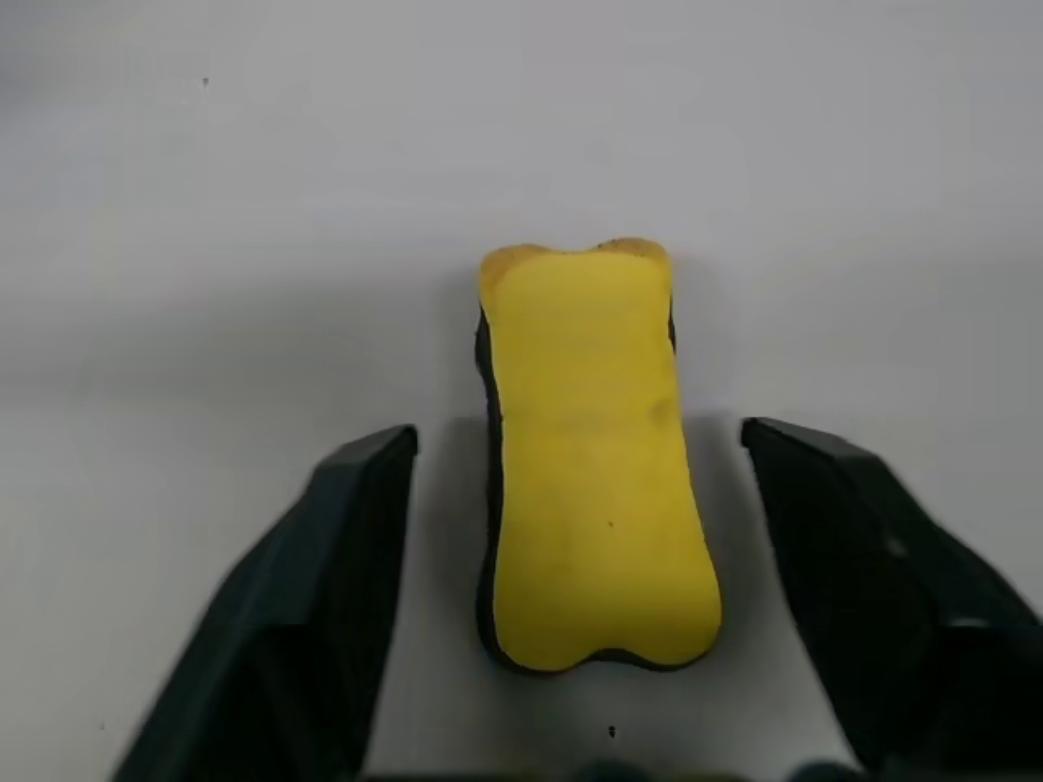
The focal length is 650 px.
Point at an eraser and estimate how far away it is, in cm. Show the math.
Location: (590, 456)
Opposite edges: (588, 249), (601, 658)
Span in pixels = sqrt((601 - 588)^2 + (658 - 249)^2) = 409 px
True span: about 6.7 cm
Distance = focal length * true span / span in pixels = 650 * 6.7 / 409 = 10.6 cm
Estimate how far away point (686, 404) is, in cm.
12.1
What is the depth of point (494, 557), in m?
0.095
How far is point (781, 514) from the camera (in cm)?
9.2
